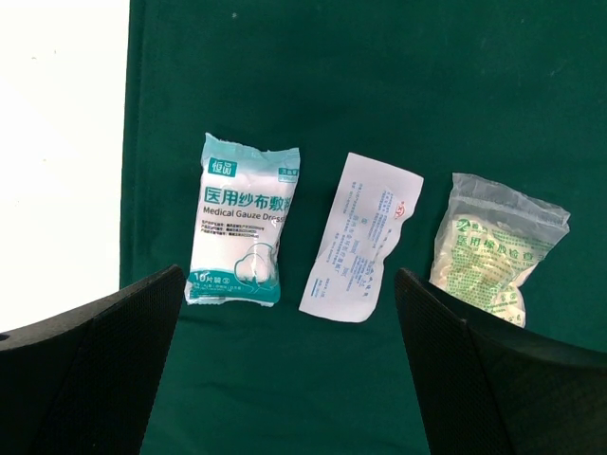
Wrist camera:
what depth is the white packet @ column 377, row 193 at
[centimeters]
It's 23.9 cm away.
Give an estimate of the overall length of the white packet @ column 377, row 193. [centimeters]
Around 11.4 cm, longest side.
